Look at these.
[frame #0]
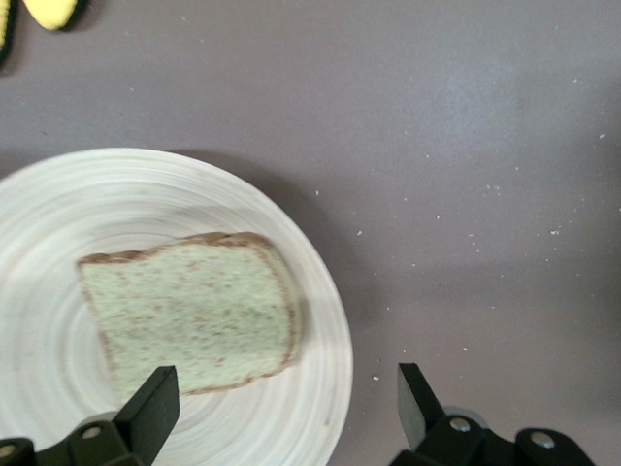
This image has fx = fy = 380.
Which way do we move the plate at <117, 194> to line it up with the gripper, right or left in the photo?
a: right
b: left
a
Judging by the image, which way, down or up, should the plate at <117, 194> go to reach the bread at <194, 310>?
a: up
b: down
b
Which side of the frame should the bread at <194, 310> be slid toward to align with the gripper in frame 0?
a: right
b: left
a
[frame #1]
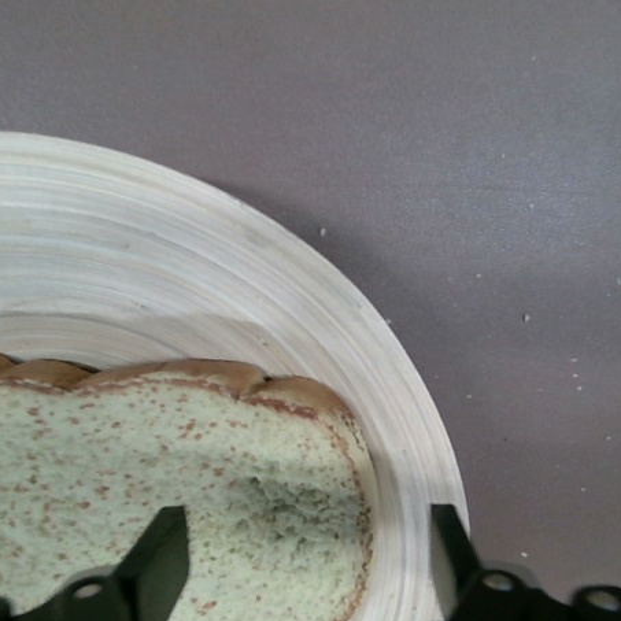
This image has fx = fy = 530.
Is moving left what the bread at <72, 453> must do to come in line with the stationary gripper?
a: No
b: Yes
a
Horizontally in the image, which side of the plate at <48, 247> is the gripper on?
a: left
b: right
b
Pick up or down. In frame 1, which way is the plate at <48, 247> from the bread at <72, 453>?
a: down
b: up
b
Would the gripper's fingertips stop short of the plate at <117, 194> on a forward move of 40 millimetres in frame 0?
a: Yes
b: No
a
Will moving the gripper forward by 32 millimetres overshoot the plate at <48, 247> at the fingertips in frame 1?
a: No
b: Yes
b
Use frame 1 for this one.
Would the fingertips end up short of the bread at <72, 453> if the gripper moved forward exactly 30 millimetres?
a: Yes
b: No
b
